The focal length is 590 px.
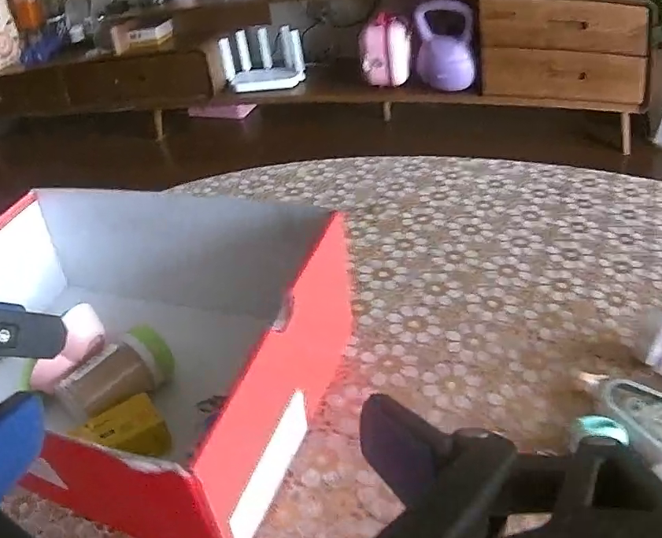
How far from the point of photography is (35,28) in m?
2.00

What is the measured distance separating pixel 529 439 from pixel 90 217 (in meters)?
0.38

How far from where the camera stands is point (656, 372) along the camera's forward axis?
1.214 ft

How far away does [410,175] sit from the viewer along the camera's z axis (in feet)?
2.06

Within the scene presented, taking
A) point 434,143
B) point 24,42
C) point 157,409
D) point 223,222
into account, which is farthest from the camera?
point 24,42

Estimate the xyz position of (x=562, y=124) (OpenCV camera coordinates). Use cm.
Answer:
(77.2, -45.7, 177.4)

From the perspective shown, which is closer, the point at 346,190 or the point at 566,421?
the point at 566,421

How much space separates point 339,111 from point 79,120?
112.6 cm

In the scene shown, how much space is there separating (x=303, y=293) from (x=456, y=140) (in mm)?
1546

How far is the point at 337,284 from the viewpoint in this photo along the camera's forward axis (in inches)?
15.15

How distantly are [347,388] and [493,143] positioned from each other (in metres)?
1.49

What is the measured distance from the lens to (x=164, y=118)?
7.004 feet

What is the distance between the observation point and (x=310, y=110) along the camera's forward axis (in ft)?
6.66

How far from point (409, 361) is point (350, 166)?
30.1 centimetres

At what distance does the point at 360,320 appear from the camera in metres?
0.45

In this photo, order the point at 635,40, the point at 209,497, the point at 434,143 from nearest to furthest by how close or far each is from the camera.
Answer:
the point at 209,497, the point at 635,40, the point at 434,143

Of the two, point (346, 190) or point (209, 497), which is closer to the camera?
point (209, 497)

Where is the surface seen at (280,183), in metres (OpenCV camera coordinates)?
(-0.054, -0.093, 0.638)

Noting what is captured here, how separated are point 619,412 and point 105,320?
0.40 metres

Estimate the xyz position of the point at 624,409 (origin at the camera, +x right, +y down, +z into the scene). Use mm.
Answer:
(194, 88, 339)

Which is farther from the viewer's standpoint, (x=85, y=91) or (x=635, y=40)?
(x=85, y=91)

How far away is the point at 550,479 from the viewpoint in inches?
3.47

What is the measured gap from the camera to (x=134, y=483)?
24.5 cm
